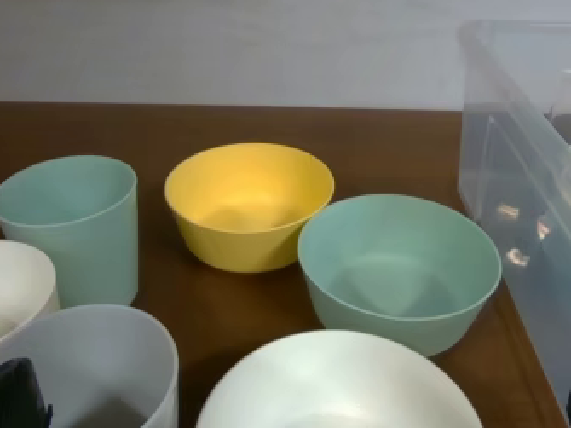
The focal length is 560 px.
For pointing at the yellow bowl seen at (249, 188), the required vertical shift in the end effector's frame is down.
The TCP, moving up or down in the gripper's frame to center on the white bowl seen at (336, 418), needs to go 150 mm down.
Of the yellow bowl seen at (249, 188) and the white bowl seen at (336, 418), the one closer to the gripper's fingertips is the white bowl.
